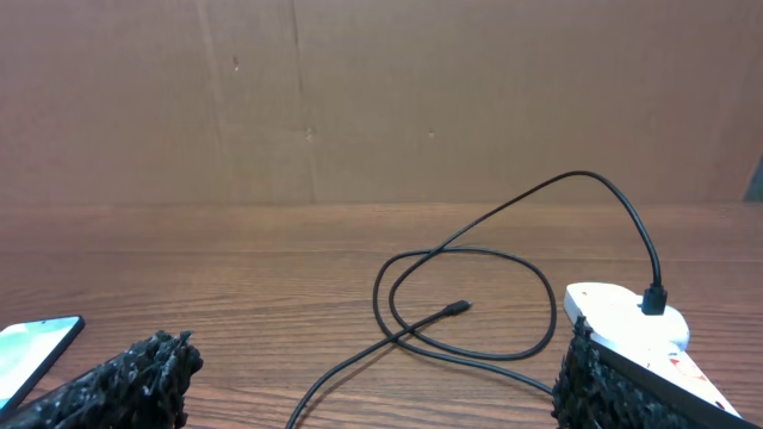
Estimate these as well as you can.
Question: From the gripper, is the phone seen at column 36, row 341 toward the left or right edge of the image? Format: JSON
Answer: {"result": "left"}

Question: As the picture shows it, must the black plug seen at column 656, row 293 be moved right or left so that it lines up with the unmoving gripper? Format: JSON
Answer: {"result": "left"}

